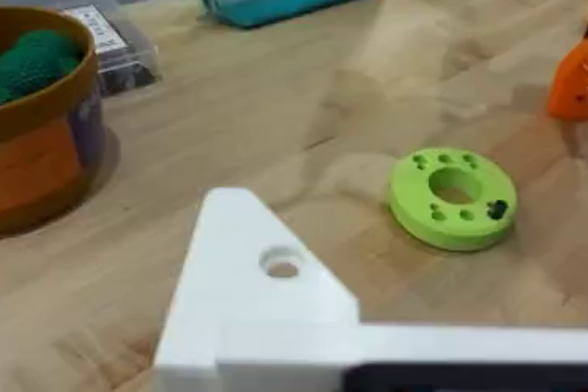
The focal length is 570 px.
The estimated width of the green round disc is 8.5 cm.
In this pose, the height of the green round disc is 2.2 cm.
